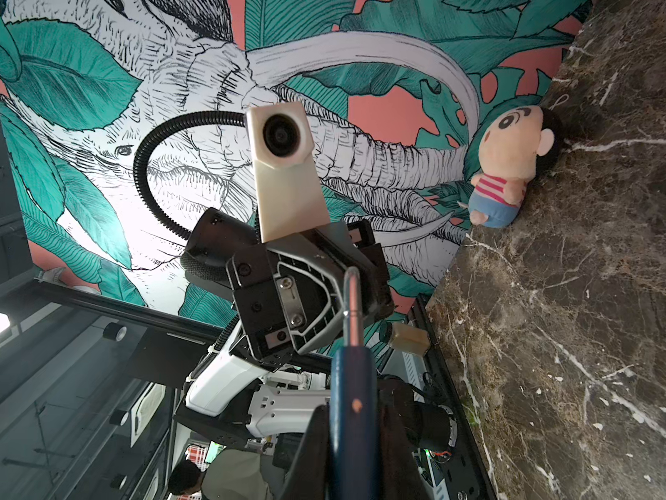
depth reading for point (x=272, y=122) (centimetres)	16.6
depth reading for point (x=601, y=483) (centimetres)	23.4
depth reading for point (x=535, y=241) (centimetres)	39.0
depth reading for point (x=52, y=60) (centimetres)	53.3
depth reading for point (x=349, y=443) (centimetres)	6.8
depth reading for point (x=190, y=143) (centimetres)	58.2
